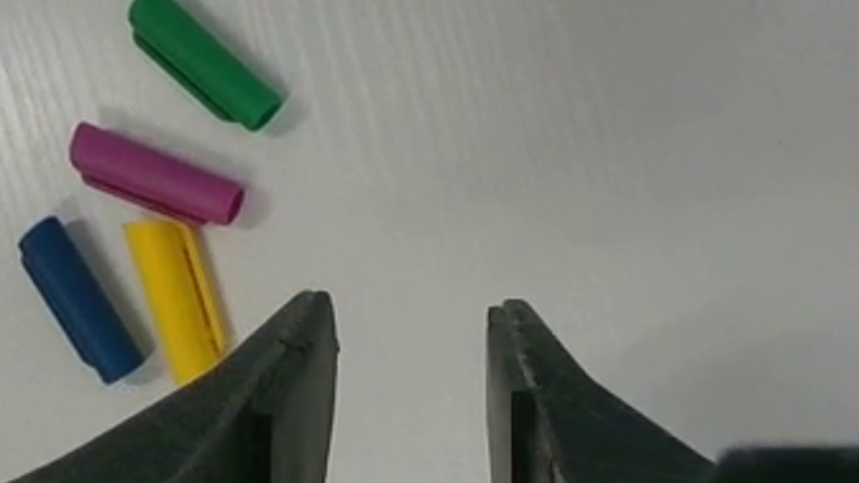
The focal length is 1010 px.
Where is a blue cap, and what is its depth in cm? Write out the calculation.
Pixel: (83, 300)
Opposite edges: (33, 228), (124, 373)
Size in pixels = √((124 − 33)² + (373 − 228)²) = 171 px
True size ≈ 4.1 cm
Distance = focal length × true size ÷ size in pixels = 1010 × 4.1 ÷ 171 = 24.2 cm
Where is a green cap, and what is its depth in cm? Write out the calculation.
Pixel: (203, 54)
Opposite edges: (133, 1), (266, 121)
Size in pixels = √((266 − 133)² + (121 − 1)²) = 179 px
True size ≈ 4.2 cm
Distance = focal length × true size ÷ size in pixels = 1010 × 4.2 ÷ 179 = 23.7 cm
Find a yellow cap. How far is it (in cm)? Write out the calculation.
Pixel: (177, 295)
Opposite edges: (149, 305), (210, 286)
Size in pixels = √((210 − 149)² + (305 − 286)²) = 64 px
True size ≈ 1.5 cm
Distance = focal length × true size ÷ size in pixels = 1010 × 1.5 ÷ 64 = 23.7 cm
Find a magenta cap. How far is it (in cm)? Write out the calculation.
Pixel: (157, 175)
Opposite edges: (70, 146), (239, 213)
Size in pixels = √((239 − 70)² + (213 − 146)²) = 182 px
True size ≈ 4.4 cm
Distance = focal length × true size ÷ size in pixels = 1010 × 4.4 ÷ 182 = 24.4 cm
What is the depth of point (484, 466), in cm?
23.9
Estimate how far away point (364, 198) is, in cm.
24.1
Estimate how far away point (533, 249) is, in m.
0.238
